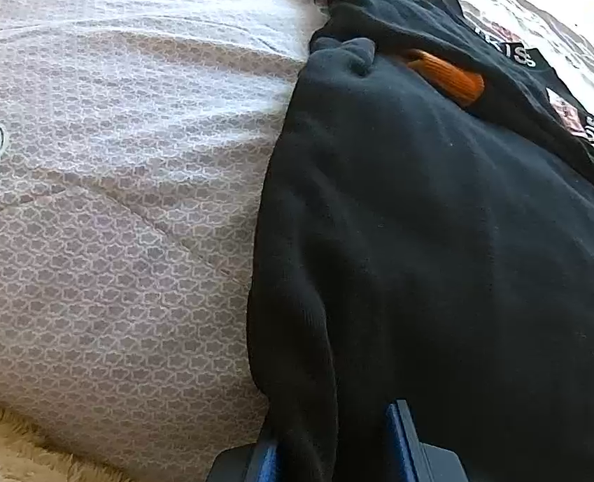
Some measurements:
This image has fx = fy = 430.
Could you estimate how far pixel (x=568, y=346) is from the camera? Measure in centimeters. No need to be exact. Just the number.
14
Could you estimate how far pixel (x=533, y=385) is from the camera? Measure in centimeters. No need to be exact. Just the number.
13
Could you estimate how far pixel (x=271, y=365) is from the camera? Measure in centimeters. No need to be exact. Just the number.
10
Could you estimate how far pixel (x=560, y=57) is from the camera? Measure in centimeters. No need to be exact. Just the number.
56
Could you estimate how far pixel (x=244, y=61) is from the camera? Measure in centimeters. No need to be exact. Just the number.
18
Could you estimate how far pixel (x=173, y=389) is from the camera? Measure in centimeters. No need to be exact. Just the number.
10
